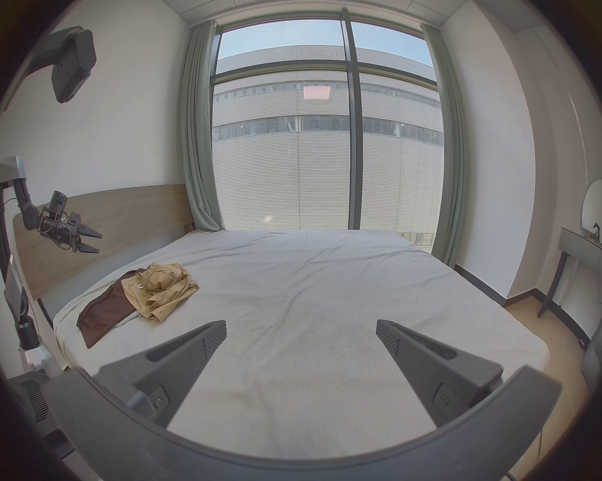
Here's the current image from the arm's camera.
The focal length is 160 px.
How far off is point [246, 248] from whoever took this picture in metres? No need to be exact.
=> 1.02 metres
Tell me the distance from the viewpoint to point [356, 381]. I need it in metres. No need to be exact.
=> 0.26 metres
Is the distance from the camera to point [220, 166] smaller than the distance from the camera to point [398, 374]? Yes or no?
=> no
Report the depth value at point [385, 254]. I need it in metres. No need to be exact.
=> 0.89 metres
How far does point [182, 321] lie from the point of view of this shot in metres? No need to be exact.
=> 0.41 metres
need distance point [220, 166] to point [398, 374]
I need it in metres. No need to be exact.
=> 1.85 metres
